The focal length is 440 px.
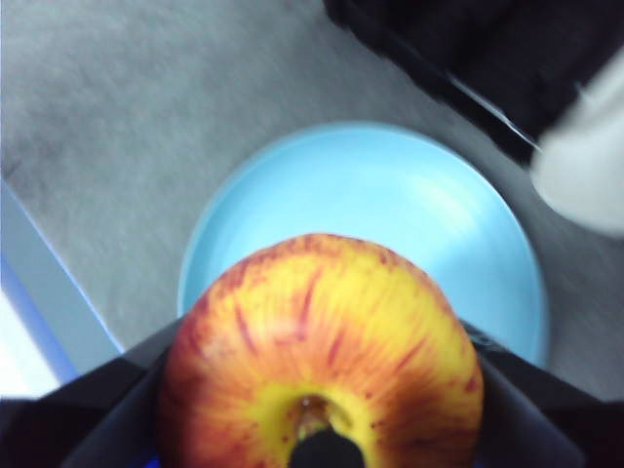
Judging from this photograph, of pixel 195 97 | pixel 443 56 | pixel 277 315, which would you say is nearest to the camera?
pixel 277 315

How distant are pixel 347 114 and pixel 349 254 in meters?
0.224

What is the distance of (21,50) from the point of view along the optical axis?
0.367m

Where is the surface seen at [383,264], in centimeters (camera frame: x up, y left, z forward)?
(-0.6, -1.2, 8.4)

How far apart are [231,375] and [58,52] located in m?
0.382

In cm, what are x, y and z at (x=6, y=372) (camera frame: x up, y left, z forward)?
(-9.8, 21.8, 30.5)

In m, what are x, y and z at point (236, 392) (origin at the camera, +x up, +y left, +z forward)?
(-0.028, 0.015, 0.078)

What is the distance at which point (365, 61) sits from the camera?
297 mm

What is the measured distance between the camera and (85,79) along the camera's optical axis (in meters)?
0.345

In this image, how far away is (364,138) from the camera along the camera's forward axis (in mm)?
264

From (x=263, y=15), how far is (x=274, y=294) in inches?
11.76

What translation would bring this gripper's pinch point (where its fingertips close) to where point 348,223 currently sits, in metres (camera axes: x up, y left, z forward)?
(0.031, -0.018, 0.136)

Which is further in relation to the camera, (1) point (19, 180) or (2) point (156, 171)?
(1) point (19, 180)

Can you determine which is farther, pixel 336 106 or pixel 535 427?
pixel 336 106

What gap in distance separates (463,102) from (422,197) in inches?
2.54

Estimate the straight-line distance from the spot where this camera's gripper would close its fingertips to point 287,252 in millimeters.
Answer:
54

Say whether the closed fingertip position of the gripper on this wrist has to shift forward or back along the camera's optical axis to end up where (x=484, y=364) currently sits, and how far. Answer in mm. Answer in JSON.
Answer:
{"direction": "back", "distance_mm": 37}

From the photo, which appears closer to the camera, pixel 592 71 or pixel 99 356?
pixel 592 71

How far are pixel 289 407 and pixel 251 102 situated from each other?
0.264 meters

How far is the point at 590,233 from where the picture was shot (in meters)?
0.245

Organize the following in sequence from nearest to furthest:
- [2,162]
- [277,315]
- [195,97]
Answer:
[277,315] → [195,97] → [2,162]

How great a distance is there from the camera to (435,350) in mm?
79

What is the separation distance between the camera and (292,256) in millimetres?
83

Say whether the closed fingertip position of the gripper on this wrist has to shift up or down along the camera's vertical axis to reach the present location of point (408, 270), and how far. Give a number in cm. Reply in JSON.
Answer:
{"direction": "up", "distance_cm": 1.8}

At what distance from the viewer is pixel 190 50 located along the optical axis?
329 millimetres

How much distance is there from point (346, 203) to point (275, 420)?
20.1 centimetres

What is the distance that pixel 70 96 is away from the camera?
34.4cm
